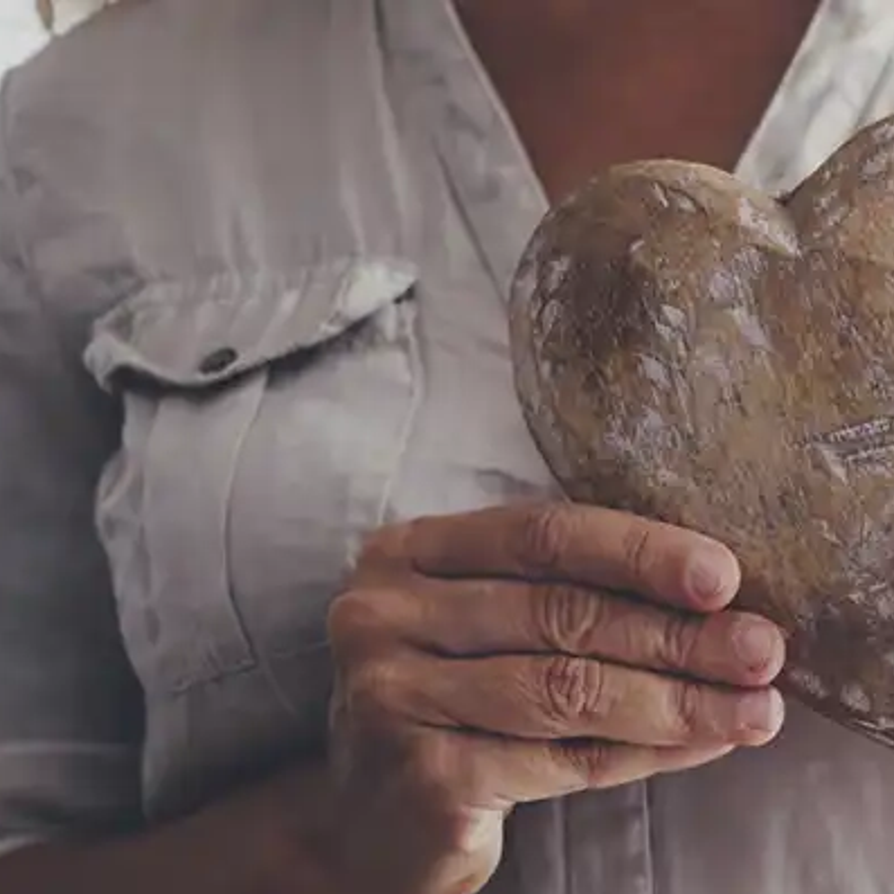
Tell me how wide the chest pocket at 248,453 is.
4.4 inches
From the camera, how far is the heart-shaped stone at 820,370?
26.6 inches
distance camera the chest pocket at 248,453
29.9 inches
